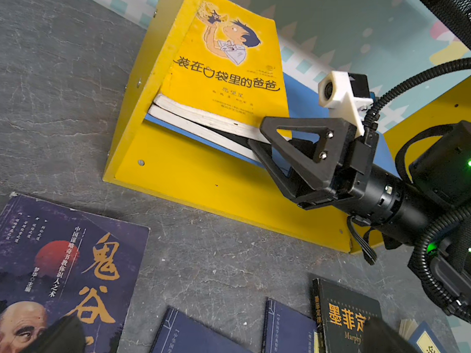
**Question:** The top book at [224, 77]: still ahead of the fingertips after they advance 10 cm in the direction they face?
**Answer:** yep

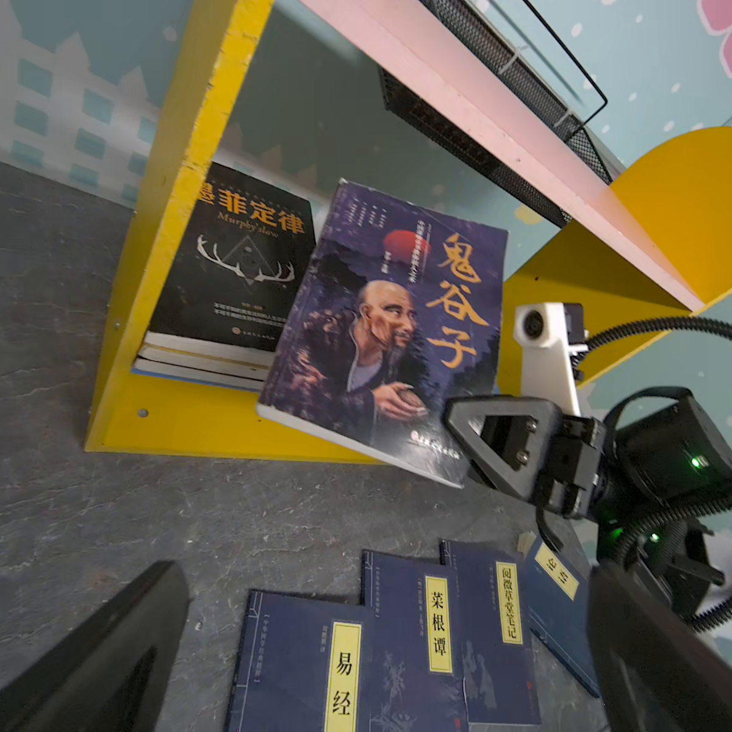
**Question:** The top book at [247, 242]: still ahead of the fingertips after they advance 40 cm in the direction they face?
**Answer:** nope

